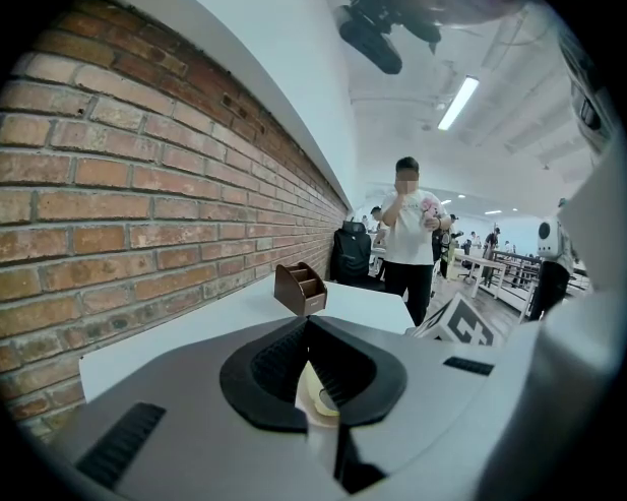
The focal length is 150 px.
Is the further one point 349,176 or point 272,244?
point 349,176

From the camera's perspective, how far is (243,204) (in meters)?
0.473

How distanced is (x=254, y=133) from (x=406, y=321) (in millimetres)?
816

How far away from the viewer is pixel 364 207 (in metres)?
3.767

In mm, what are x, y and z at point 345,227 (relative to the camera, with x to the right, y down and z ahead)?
(409, -303, 1946)

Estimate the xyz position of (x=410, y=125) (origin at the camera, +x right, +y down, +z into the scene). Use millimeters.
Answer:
(1827, -2304, 2082)

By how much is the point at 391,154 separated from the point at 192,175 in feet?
12.020

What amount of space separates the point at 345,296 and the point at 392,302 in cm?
19.4

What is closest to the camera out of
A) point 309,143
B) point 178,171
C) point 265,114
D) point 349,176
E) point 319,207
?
point 178,171

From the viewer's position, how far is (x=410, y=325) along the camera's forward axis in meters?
0.403

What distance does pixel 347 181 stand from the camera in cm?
168.2

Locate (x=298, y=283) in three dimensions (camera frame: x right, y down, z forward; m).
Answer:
(-0.042, 0.090, 0.416)

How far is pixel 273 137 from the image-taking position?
1.765 feet

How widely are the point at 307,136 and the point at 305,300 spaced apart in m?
0.679

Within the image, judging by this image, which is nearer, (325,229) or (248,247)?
(248,247)

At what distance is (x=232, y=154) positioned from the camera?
0.380 meters

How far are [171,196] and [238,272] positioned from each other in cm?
32.3

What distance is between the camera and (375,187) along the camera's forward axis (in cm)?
336.0

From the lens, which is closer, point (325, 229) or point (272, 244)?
point (272, 244)

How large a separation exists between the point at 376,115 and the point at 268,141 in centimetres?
280.7

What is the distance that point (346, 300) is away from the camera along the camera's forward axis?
551mm

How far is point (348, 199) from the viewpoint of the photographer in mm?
2034

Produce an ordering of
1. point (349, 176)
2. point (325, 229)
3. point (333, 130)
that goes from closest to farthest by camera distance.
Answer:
1. point (333, 130)
2. point (325, 229)
3. point (349, 176)
